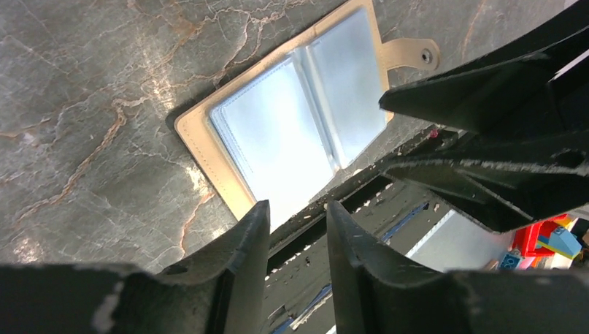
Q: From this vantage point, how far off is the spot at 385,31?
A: 238 mm
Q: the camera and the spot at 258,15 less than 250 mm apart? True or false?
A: true
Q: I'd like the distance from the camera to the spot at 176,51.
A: 148 mm
